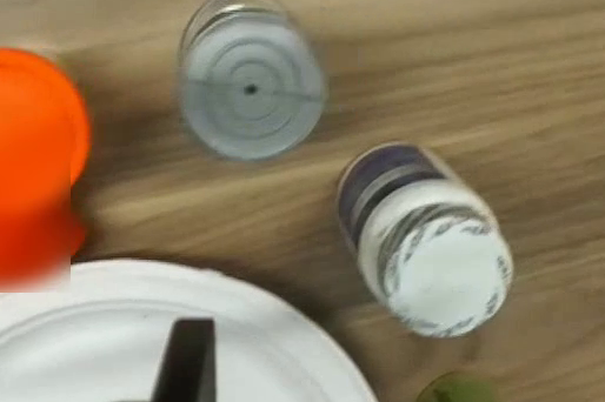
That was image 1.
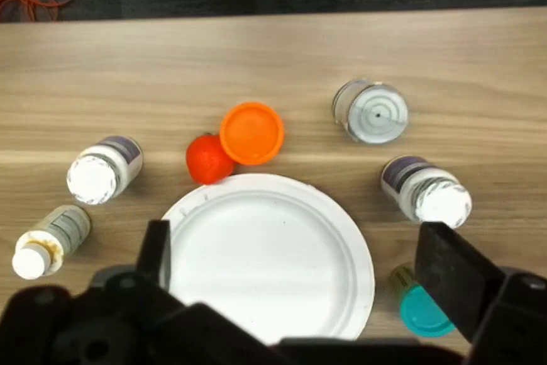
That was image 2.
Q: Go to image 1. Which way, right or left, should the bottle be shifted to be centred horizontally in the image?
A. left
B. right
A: A. left
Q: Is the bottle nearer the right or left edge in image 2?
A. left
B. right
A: A. left
